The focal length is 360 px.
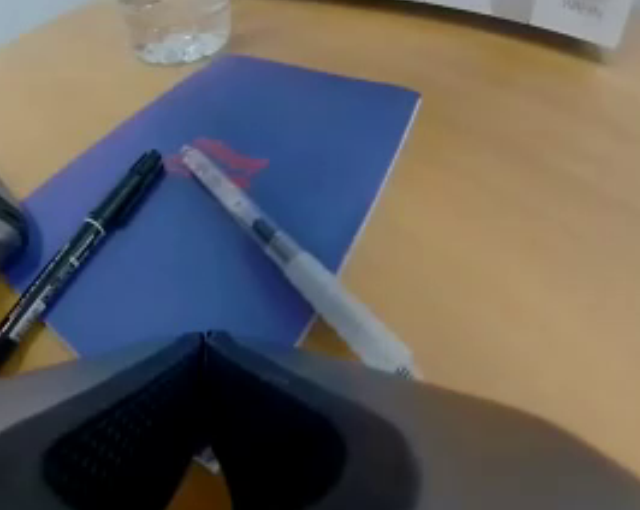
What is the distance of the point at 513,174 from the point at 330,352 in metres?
0.12

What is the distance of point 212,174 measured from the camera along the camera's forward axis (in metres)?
0.16

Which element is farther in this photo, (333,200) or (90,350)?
(333,200)

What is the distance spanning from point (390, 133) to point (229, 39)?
17.5cm

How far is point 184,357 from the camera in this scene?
0.10 meters

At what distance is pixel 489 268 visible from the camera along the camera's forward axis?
0.482 ft

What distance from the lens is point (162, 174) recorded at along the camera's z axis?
0.529 feet

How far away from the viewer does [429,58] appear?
24.6 cm

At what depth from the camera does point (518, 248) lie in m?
0.15

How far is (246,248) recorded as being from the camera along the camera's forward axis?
5.57 inches

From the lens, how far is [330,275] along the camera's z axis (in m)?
0.13

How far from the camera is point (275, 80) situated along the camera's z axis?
0.22m

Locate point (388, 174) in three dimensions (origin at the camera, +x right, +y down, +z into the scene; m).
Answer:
(0.033, -0.036, 0.172)

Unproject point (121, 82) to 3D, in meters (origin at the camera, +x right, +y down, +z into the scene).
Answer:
(-0.143, -0.123, 0.217)

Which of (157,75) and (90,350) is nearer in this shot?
(90,350)

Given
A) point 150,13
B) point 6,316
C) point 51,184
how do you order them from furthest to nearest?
point 150,13 → point 51,184 → point 6,316

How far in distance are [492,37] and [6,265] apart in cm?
37.9

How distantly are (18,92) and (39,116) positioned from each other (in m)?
0.07

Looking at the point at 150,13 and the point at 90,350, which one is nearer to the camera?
the point at 90,350

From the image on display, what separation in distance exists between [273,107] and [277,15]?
166 mm

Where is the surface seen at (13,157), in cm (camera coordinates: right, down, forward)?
(-18.3, -5.0, 16.3)

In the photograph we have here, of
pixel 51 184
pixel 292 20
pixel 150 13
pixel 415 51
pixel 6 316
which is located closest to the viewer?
pixel 6 316

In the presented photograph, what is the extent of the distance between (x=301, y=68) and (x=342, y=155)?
9.4 centimetres
